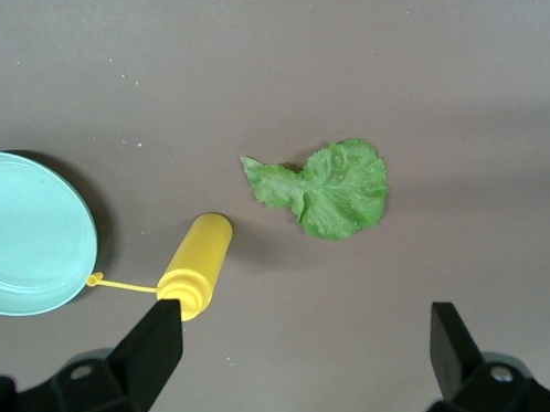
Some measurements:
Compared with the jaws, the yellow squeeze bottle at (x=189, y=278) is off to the left.
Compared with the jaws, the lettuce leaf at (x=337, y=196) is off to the right.
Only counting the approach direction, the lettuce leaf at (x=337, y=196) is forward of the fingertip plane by 32.3 cm.
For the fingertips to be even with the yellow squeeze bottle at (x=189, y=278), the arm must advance 20.6 cm.
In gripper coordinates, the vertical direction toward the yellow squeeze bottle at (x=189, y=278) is down.
